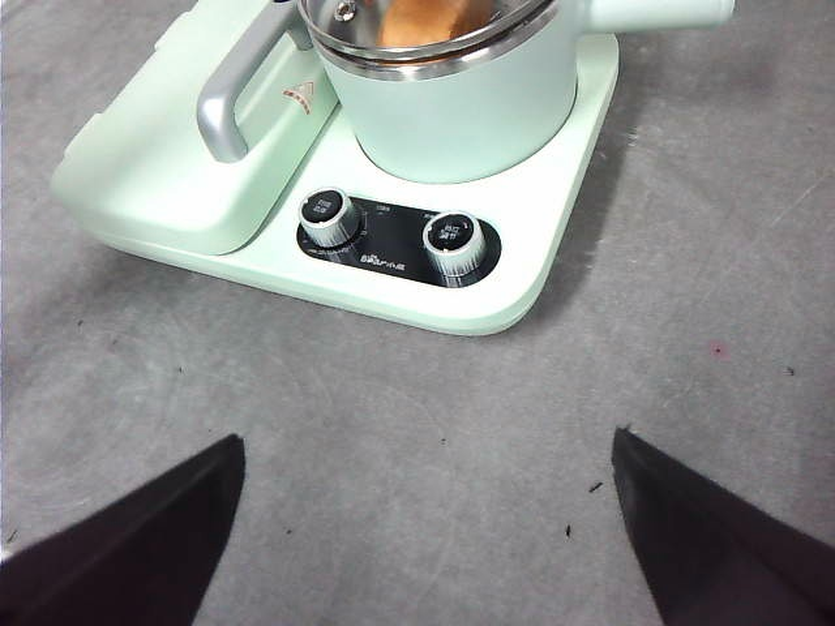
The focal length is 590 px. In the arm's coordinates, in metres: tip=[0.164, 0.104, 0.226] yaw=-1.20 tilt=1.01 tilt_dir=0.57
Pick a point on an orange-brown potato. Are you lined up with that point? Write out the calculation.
Orange-brown potato: at (418, 20)
Spot straight below the gripper: (550, 606)
Error right in the picture ≈ -0.026 m
Error up in the picture ≈ 0.274 m
Picture right, in the arm's axes = (cos(yaw), sin(yaw)) = (cos(-1.20), sin(-1.20)) = (0.362, -0.932)
Picture up, in the arm's axes = (-sin(yaw), cos(yaw)) = (0.932, 0.362)
Move = error right * picture right + error up * picture up = -0.026 * (0.362, -0.932) + 0.274 * (0.932, 0.362) = (0.246, 0.123) m
New position = tip + move = (0.164, 0.104) + (0.246, 0.123) = (0.410, 0.227) m
Distance to move = sqrt(0.246^2 + 0.123^2) = 0.275 m
Lined up (within 0.02 m)? 0.275 >= 0.02, so no
